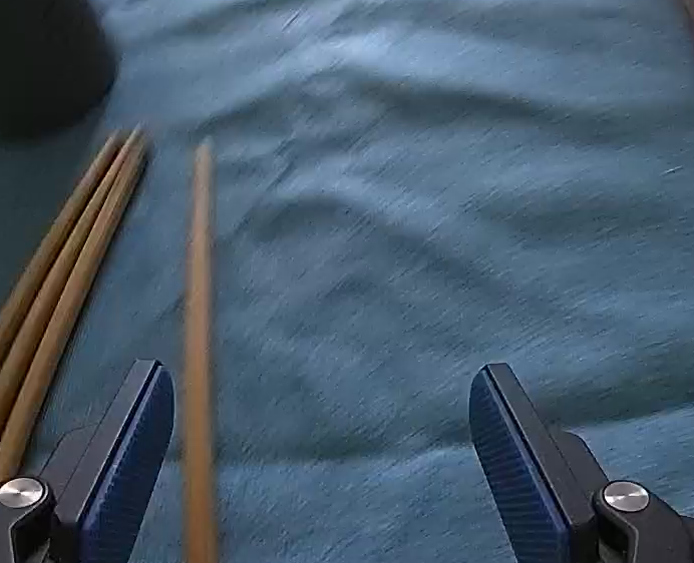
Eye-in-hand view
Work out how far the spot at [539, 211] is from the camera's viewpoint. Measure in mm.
I'd estimate 180 mm.

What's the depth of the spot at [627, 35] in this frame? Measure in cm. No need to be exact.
22 cm, roughly.

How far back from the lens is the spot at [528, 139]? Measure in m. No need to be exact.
Looks like 0.19 m.

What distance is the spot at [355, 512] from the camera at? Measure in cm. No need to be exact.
Close to 14 cm.

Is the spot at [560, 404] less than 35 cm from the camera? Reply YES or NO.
YES.

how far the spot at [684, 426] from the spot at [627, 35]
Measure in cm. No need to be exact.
It's about 16 cm.

